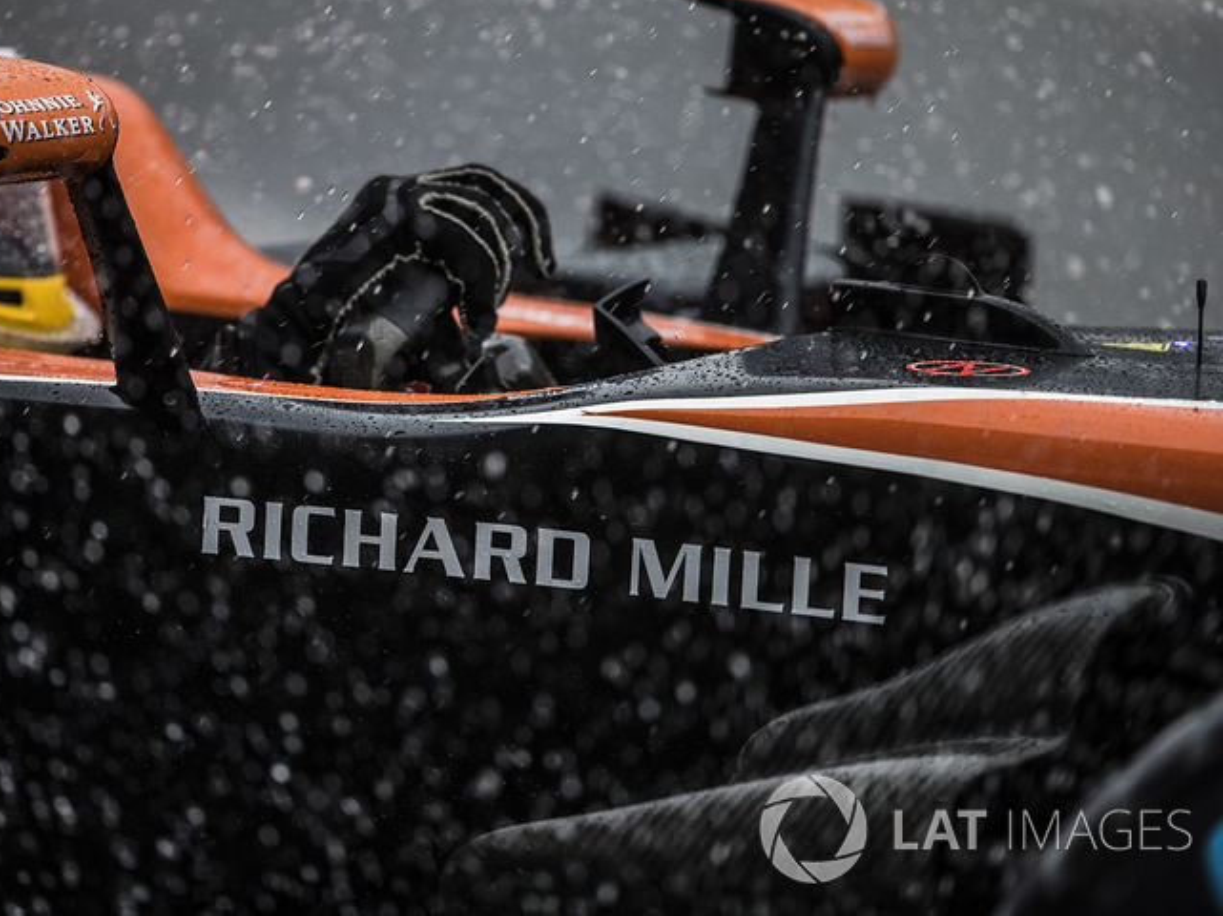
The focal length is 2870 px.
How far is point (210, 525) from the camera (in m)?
1.354
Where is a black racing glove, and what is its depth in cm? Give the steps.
Position in the image: (397, 283)
Endpoints: (214, 367), (538, 203)
Size in pixels = sqrt((538 - 214)^2 + (367 - 203)^2) = 363 px
Real size ≈ 21.0 cm
Distance from the camera = focal length * real size / size in pixels = 2870 * 21.0 / 363 = 166.0 cm
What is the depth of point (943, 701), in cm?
128.4
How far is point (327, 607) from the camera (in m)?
1.348
